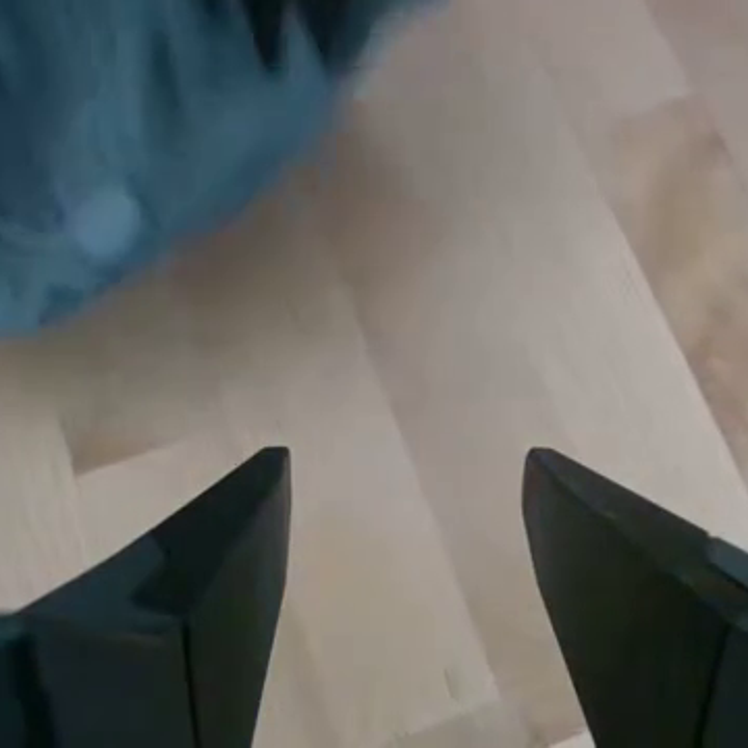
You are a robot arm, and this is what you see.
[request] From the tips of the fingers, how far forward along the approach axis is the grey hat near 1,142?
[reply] about 77 mm
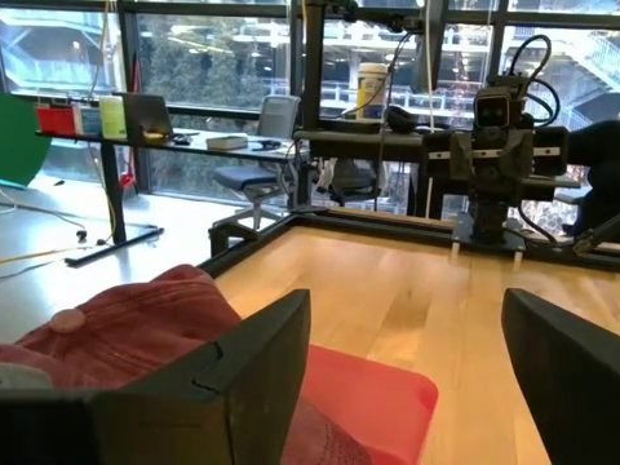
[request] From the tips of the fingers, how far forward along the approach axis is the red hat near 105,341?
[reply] about 128 mm
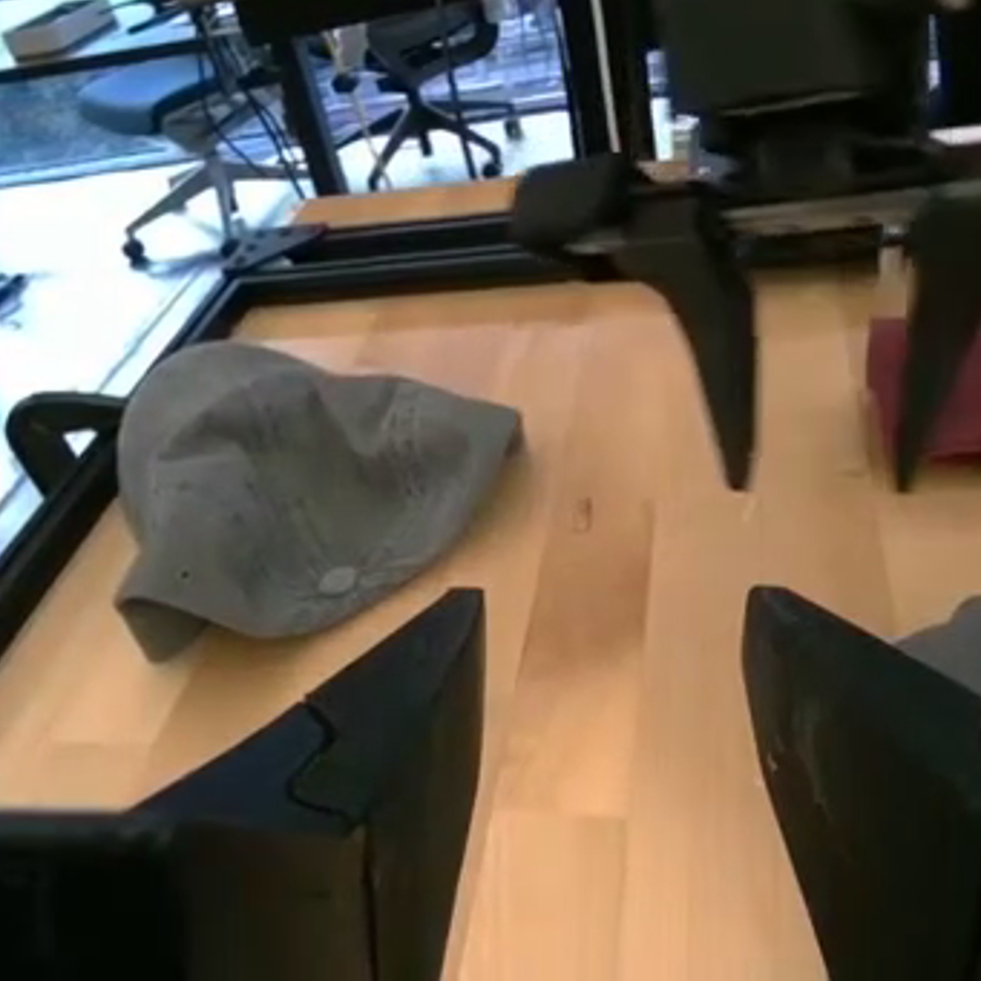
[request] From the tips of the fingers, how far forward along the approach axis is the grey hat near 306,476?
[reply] about 314 mm
